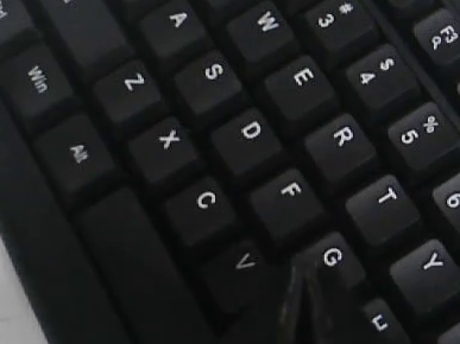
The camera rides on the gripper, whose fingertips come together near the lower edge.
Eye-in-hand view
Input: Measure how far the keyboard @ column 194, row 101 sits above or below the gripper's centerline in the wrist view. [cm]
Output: 3.9 up
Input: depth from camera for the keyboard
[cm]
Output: 15.1
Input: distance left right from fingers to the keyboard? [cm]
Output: 2.7 left
